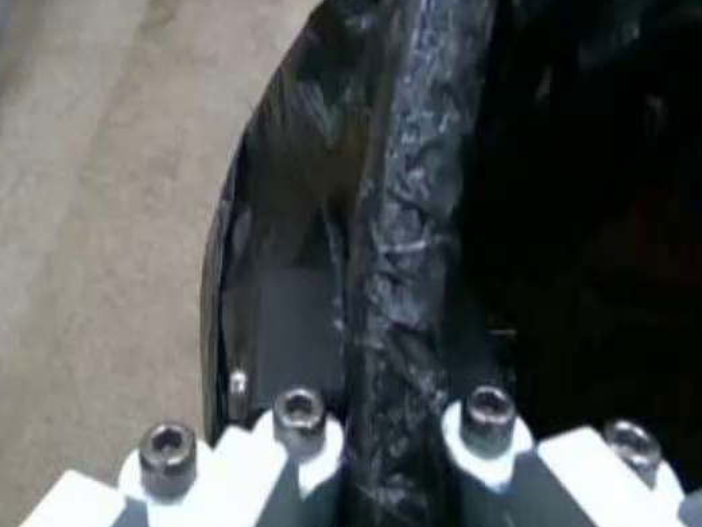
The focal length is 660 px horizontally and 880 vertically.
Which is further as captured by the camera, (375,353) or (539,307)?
(539,307)

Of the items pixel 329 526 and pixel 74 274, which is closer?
pixel 329 526

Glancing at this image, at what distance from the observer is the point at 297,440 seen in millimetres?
87

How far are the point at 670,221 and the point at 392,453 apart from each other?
0.162 metres

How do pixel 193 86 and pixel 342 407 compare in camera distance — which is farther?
pixel 193 86

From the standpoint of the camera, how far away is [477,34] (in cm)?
10.8

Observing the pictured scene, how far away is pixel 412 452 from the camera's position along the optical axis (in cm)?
8.8

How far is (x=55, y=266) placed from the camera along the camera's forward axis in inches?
23.14

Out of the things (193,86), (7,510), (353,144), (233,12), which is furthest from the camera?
(233,12)

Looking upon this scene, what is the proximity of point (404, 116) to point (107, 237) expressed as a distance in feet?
1.883

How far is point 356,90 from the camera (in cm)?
12.4

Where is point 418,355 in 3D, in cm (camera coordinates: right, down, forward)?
(0.9, 0.9, 9.1)

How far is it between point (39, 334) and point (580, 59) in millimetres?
497

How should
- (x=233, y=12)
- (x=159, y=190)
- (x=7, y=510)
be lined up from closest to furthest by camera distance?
(x=7, y=510), (x=159, y=190), (x=233, y=12)

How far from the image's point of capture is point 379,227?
0.314 ft

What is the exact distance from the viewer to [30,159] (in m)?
0.661

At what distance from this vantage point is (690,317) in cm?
22.7

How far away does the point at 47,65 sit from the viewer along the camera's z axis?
0.755m

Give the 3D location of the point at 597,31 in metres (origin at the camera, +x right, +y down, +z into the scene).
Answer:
(0.063, -0.045, 0.175)

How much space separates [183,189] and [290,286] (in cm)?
59.9

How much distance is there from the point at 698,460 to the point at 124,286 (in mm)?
485

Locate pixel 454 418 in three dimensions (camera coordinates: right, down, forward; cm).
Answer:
(1.4, 1.6, 9.2)

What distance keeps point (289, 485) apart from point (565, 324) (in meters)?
0.166
